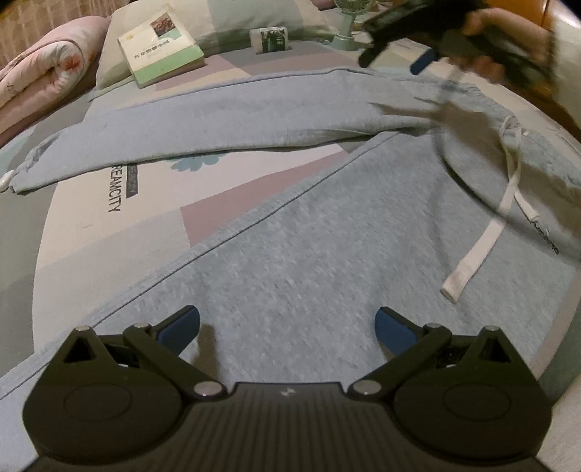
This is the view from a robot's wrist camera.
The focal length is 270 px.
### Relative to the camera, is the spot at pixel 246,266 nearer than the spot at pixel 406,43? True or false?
True

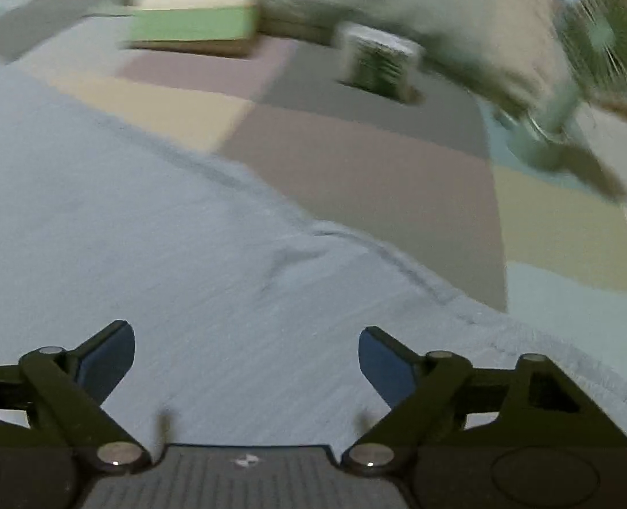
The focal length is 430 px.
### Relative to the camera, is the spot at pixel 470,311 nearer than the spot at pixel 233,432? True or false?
False

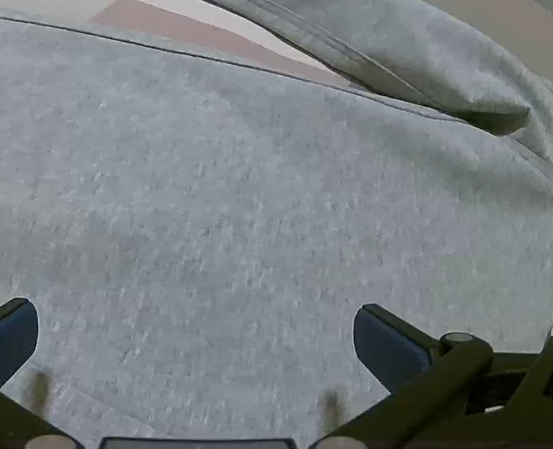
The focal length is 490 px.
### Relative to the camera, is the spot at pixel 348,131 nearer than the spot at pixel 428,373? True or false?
False

